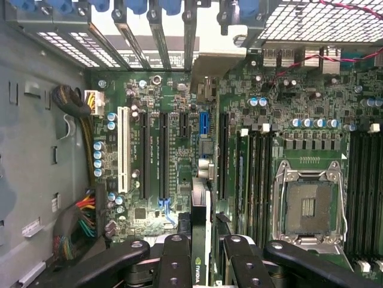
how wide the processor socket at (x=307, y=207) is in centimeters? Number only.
7.8
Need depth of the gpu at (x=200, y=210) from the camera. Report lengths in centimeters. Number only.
13.1
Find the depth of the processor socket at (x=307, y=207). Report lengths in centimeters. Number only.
25.5
